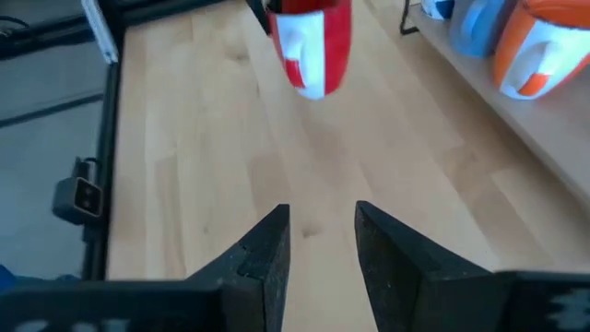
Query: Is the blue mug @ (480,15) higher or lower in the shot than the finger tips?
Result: higher
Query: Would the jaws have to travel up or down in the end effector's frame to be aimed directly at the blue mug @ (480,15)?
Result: up
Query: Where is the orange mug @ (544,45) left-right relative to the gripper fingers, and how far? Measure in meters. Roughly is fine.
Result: 0.23 to the right
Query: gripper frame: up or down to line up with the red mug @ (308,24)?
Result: up
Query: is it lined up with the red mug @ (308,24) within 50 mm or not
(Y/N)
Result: N
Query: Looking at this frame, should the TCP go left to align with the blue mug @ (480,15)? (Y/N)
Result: N
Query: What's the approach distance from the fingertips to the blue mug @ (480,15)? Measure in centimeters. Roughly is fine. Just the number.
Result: 29
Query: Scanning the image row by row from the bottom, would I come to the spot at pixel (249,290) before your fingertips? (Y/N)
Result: Y
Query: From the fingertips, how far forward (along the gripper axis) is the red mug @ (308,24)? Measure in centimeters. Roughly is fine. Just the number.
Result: 19
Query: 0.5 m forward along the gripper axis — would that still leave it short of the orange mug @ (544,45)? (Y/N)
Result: N
